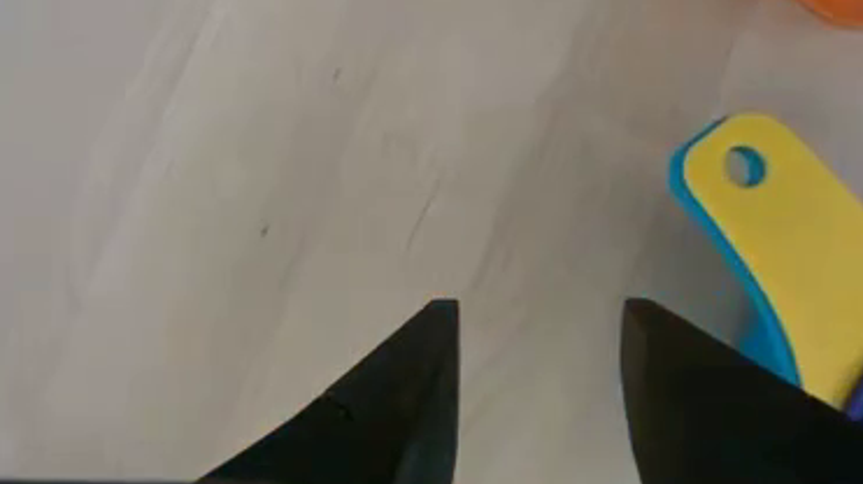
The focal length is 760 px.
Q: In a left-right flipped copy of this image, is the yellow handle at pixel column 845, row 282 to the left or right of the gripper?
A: left
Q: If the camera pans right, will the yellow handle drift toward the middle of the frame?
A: yes
